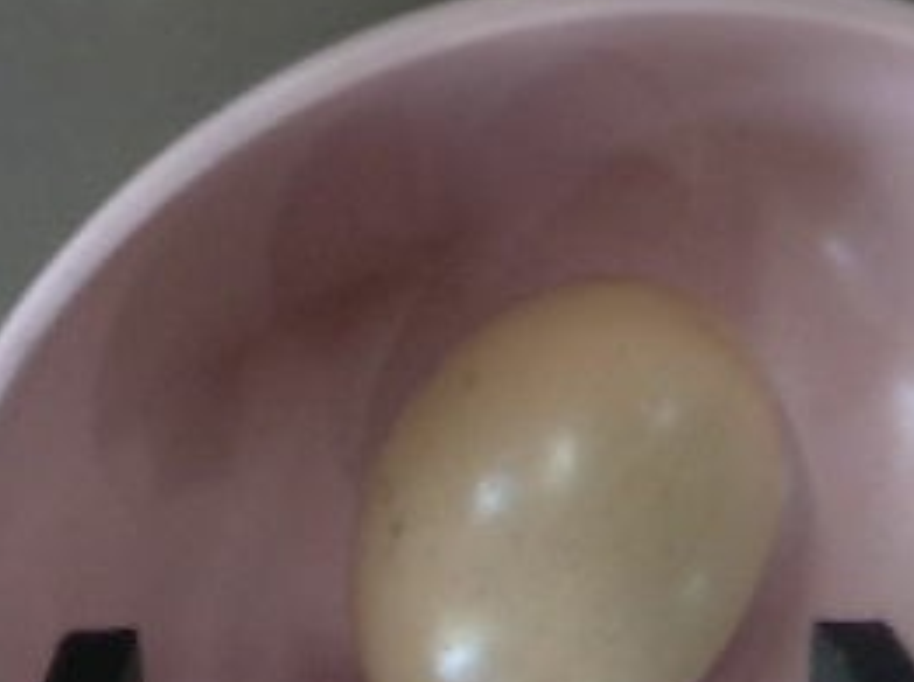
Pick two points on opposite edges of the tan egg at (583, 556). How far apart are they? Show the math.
True span ≈ 4.4 cm
Edges: (420, 393), (699, 672)
Span in pixels = √((699 - 420)² + (672 - 393)²) = 395 px
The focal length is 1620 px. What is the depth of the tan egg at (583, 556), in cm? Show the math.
Distance from the camera = focal length × true span / span in pixels = 1620 × 4.4 / 395 = 18.0 cm
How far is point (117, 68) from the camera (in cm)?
18.5
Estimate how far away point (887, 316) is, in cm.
18.1
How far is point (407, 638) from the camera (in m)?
0.179
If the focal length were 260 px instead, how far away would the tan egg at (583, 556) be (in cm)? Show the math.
Distance from the camera = focal length × true span / span in pixels = 260 × 4.4 / 395 = 2.9 cm
